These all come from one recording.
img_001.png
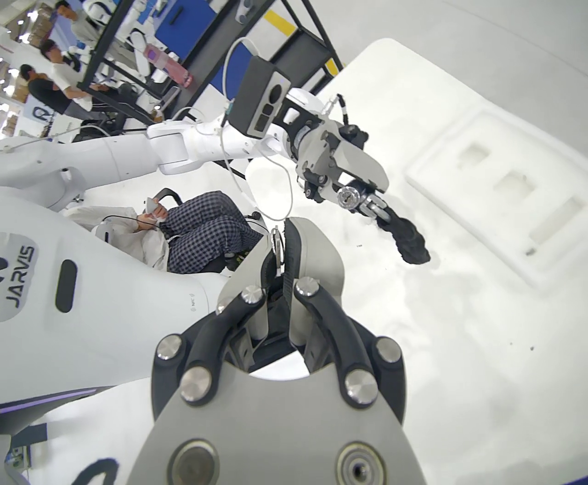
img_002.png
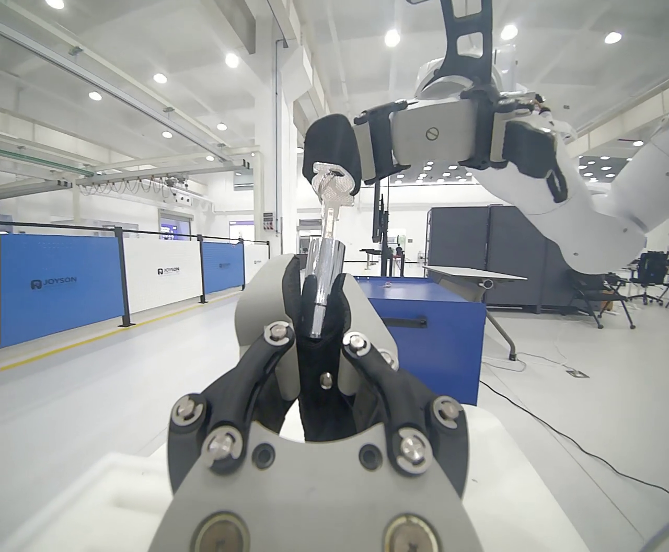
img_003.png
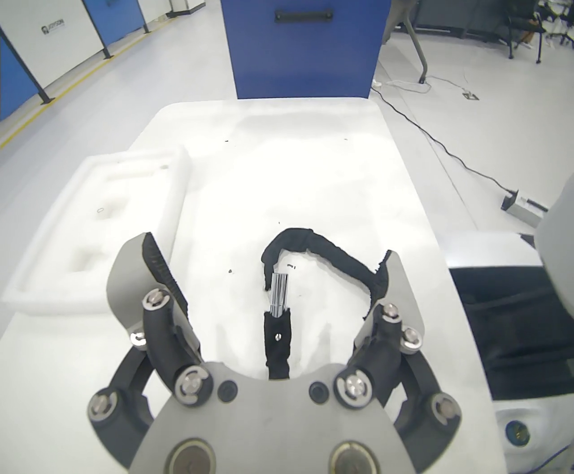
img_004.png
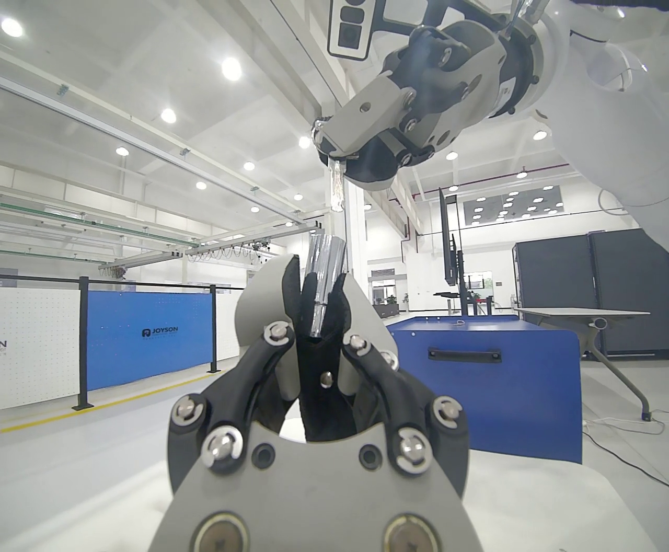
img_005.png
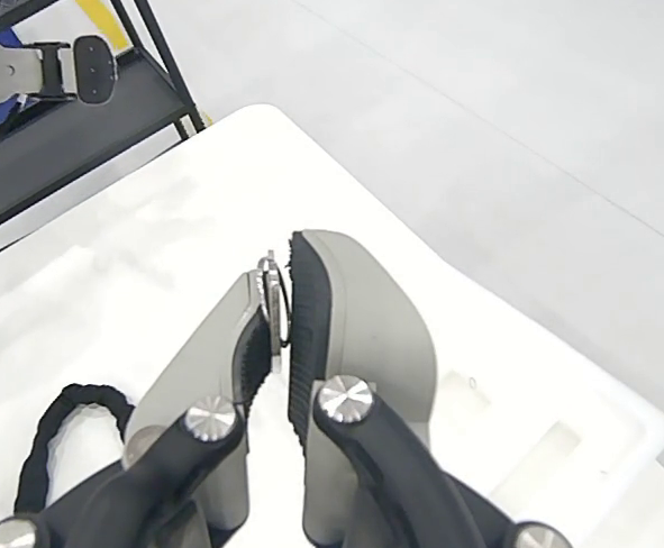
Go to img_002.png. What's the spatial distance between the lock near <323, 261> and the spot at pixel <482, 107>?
roughly 14.5 cm
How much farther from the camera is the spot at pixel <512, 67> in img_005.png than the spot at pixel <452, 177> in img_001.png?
120.1 cm
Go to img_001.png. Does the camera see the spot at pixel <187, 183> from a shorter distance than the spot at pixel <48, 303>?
no
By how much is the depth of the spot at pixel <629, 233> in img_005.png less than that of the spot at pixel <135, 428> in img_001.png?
41.0 cm
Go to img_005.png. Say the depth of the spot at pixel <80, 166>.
roughly 114.0 cm
